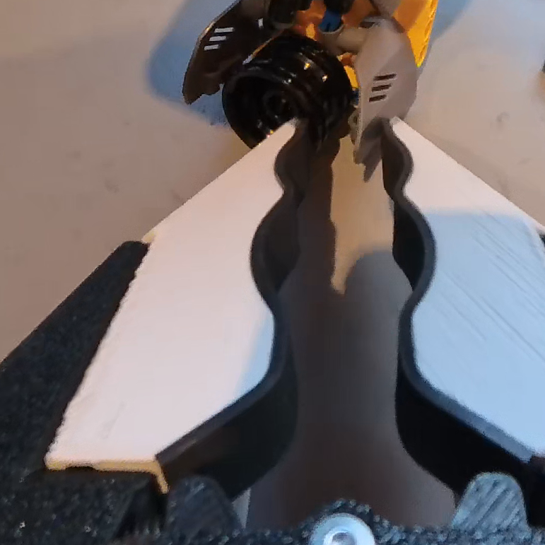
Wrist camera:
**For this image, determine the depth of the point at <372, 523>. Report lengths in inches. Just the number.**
2.4

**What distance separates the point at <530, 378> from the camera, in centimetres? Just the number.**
7.1

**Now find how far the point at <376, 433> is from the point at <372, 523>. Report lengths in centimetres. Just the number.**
9.6

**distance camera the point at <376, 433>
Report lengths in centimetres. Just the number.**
15.3

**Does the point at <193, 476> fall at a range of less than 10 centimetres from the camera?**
Yes.

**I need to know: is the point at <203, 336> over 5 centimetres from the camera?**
Yes.

